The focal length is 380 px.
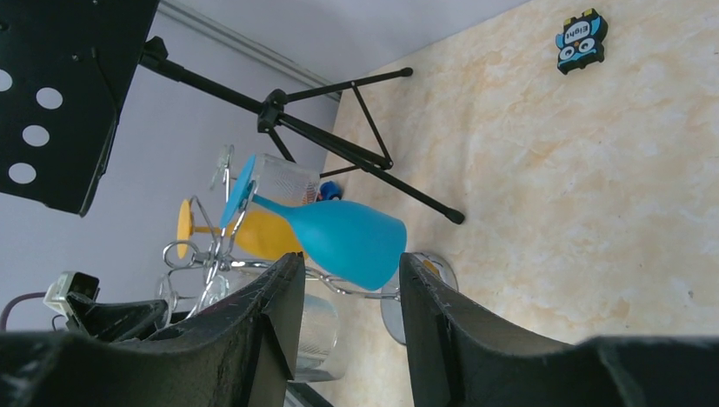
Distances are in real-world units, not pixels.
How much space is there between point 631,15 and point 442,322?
0.53 metres

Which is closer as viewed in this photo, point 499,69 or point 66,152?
point 66,152

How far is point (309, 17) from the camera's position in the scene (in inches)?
29.25

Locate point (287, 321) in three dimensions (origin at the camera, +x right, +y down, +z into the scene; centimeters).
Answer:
(-2.1, 3.5, 11.0)

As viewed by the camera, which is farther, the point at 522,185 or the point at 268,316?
the point at 522,185

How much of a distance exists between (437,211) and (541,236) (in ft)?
0.58

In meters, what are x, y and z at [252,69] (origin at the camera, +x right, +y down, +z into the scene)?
(-0.255, -0.320, 0.895)

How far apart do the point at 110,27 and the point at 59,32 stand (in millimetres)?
49

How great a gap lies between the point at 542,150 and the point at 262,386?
48.9cm

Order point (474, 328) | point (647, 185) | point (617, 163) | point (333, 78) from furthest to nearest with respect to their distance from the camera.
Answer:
point (333, 78)
point (617, 163)
point (647, 185)
point (474, 328)

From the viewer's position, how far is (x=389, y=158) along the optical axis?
69.8 centimetres

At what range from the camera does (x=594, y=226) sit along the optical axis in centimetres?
40.9

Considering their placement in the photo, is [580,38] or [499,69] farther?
[499,69]

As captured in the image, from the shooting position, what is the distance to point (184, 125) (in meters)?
0.81

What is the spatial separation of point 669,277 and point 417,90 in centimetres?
50.9

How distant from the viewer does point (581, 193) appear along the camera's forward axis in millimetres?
430

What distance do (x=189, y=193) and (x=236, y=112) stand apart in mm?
215

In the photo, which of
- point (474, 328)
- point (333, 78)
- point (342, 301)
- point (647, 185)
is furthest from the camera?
point (333, 78)

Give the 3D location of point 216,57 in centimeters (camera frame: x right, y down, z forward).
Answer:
(-32.2, -32.9, 84.8)

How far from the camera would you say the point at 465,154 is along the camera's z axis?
0.59 meters

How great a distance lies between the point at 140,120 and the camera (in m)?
0.76

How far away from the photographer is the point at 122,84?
413 mm

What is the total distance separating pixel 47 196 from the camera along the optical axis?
40.8 centimetres
